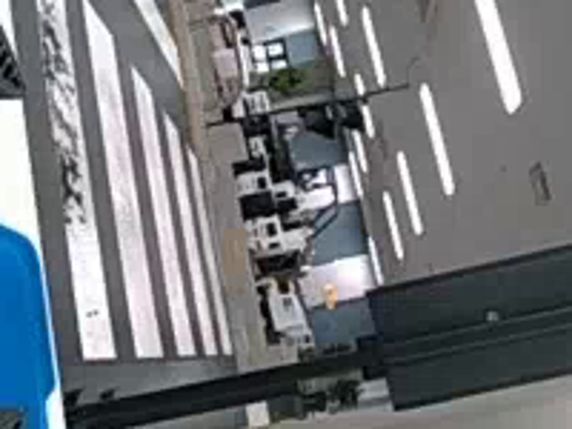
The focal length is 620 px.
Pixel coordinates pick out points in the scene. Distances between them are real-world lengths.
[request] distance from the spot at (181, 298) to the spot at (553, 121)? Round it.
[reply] ~285 cm
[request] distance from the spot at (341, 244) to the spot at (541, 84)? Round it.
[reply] ~549 cm
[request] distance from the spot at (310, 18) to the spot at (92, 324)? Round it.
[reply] ~649 cm
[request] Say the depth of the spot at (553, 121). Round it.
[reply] I'd say 416 cm.
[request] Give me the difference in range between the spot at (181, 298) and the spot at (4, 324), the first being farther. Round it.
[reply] Roughly 422 cm farther from the camera.
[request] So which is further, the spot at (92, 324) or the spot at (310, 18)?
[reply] The spot at (310, 18) is the farther one.
